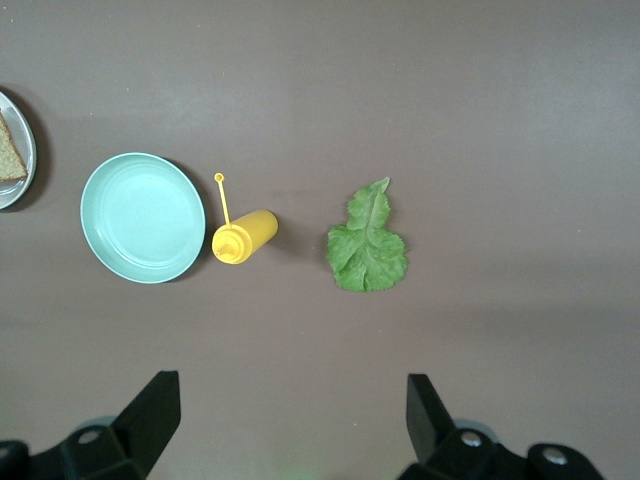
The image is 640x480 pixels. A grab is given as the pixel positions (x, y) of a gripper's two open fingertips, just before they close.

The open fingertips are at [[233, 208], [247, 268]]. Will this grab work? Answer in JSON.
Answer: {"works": true}

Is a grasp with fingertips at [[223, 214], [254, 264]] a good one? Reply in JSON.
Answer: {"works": true}

